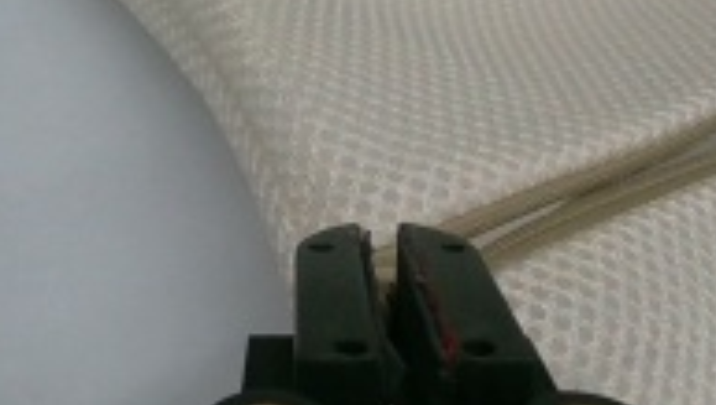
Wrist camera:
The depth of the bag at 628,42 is 22.1 cm.
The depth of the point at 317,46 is 19.7 cm.
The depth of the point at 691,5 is 23.4 cm.
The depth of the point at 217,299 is 17.6 cm.
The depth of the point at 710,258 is 18.0 cm.
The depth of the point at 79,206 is 18.7 cm.
